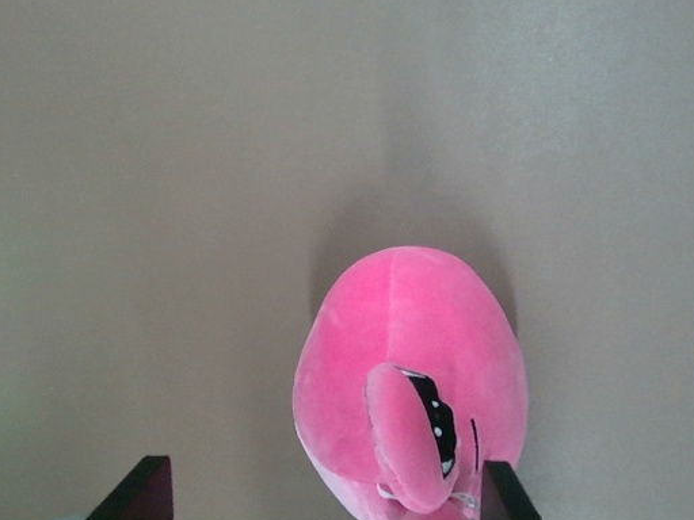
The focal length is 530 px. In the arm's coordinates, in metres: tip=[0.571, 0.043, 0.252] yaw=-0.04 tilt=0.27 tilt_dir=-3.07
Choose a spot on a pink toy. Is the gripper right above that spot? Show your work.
Pink toy: at (408, 390)
Spot straight below the gripper: (369, 432)
Error right in the picture ≈ 0.013 m
Error up in the picture ≈ 0.013 m
Picture right, in the arm's axes = (cos(yaw), sin(yaw)) = (cos(-0.04), sin(-0.04)) = (0.999, -0.040)
Picture up, in the arm's axes = (-sin(yaw), cos(yaw)) = (0.040, 0.999)
Move = error right × picture right + error up × picture up = 0.013 × (0.999, -0.040) + 0.013 × (0.040, 0.999) = (0.014, 0.012) m
Goal = tip + move = (0.571, 0.043) + (0.014, 0.012) = (0.585, 0.055) m
Length of the move = √(0.014² + 0.012²) = 0.018 m
Lined up (within 0.02 m)? 0.018 < 0.02, so yes
